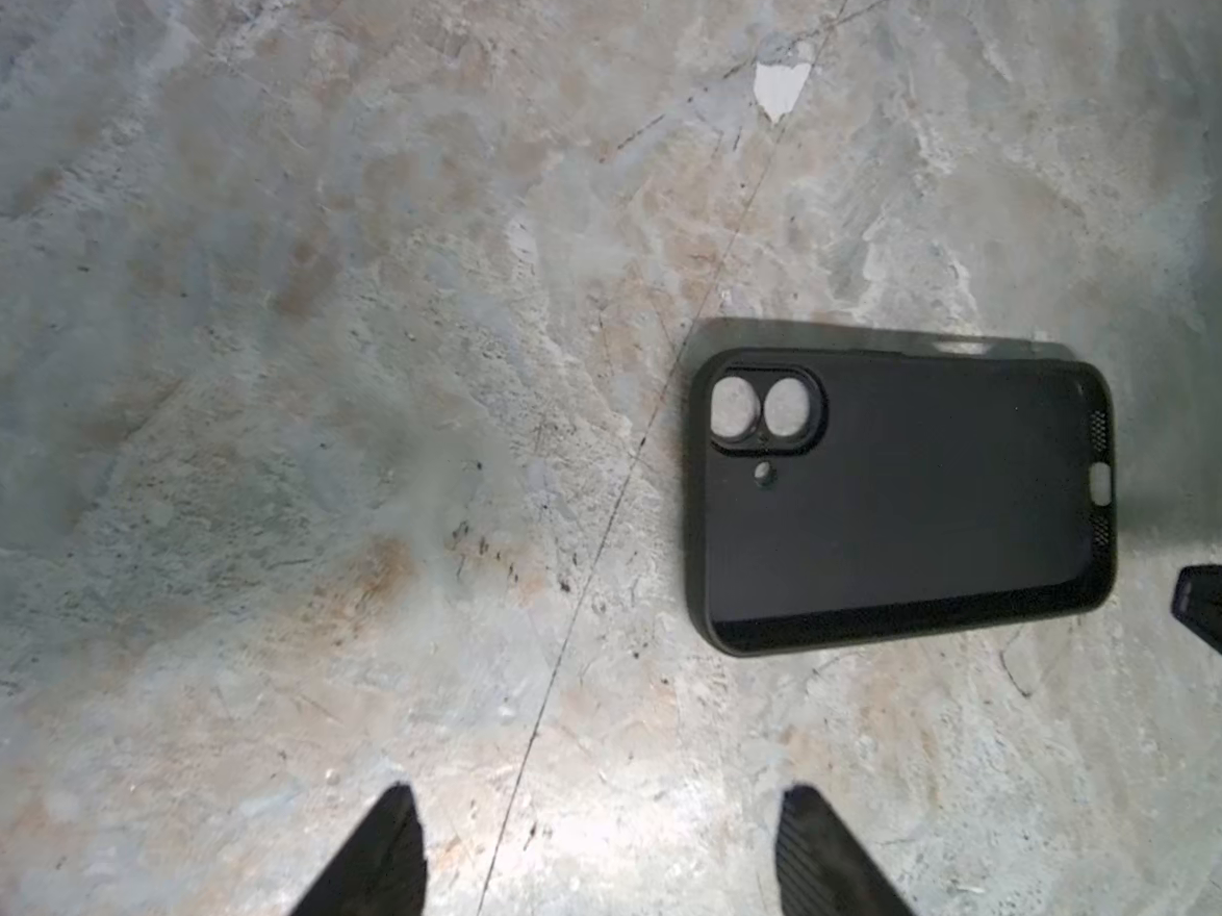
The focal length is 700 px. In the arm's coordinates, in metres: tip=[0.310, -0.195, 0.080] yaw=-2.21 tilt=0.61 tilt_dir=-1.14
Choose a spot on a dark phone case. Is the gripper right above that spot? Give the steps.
Dark phone case: pixel (918, 519)
Where the gripper would land: (484, 672)
Error right in the image: about 0.129 m
Error up in the image: about 0.030 m
Image right, in the arm's axes = (cos(yaw), sin(yaw)) = (cos(-2.21), sin(-2.21)) = (-0.597, -0.803)
Image up, in the arm's axes = (-sin(yaw), cos(yaw)) = (0.803, -0.597)
Move = error right * image right + error up * image up = 0.129 * (-0.597, -0.803) + 0.030 * (0.803, -0.597) = (-0.053, -0.121) m
Goal = tip + move = (0.310, -0.195) + (-0.053, -0.121) = (0.257, -0.316) m
Length of the move = sqrt((-0.053)^2 + (-0.121)^2) = 0.132 m
Lined up (within 0.02 m)? 0.132 >= 0.02, so no
